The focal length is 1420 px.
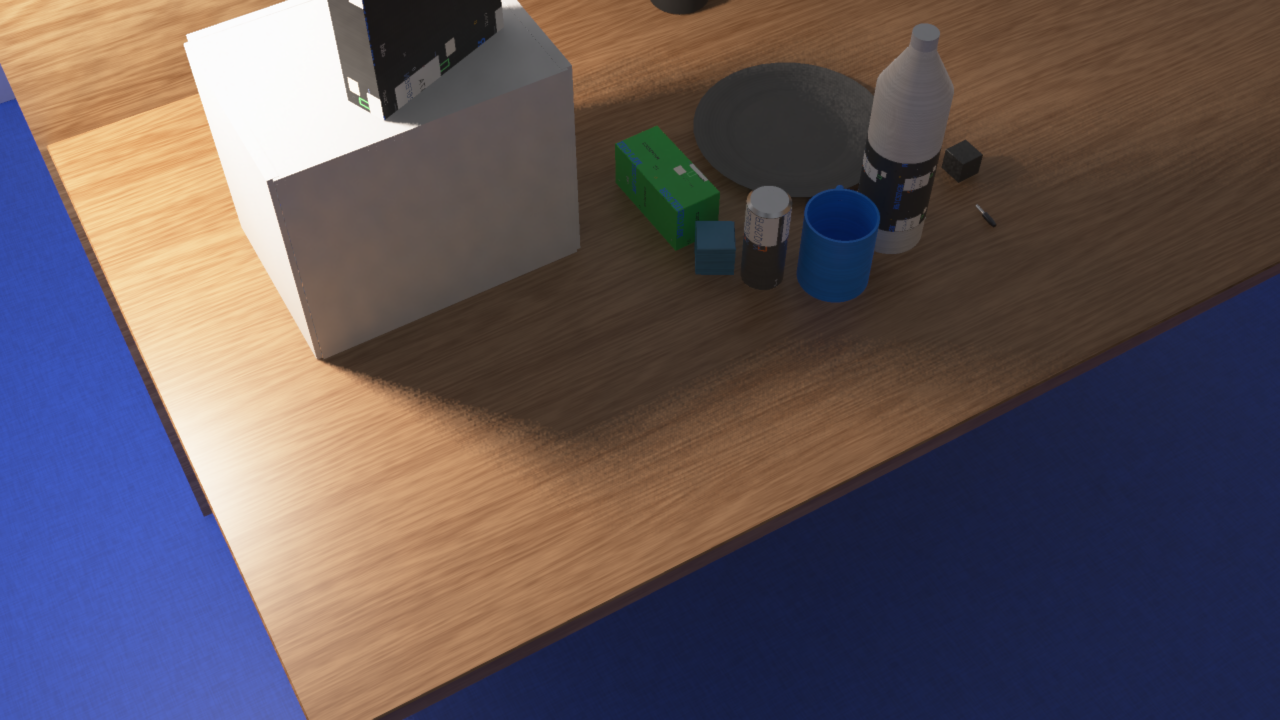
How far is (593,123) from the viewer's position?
1.919m

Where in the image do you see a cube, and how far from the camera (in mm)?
(715, 247), 1713 mm

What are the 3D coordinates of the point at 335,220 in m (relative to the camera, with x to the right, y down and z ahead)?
(-0.326, -0.150, 1.520)

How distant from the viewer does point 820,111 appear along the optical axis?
1.929m

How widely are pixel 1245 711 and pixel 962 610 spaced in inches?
19.13

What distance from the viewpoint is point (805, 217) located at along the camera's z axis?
1.664 meters

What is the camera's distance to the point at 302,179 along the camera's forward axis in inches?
57.30

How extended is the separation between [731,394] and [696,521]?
0.177 meters

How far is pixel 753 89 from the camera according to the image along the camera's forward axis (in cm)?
194.8

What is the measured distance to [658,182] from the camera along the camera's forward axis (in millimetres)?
1749

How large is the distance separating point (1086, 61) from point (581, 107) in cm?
71.7

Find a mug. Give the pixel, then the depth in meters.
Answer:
(836, 259), 1.662 meters

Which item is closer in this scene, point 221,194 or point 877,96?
point 877,96

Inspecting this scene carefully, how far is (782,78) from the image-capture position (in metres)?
1.960

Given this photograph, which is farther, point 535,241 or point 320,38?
point 535,241

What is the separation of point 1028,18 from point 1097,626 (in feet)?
3.517

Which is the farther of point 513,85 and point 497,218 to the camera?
point 497,218

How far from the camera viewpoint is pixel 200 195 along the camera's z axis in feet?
6.012

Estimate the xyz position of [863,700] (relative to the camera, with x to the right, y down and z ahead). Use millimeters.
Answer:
(376, 573, 2387)
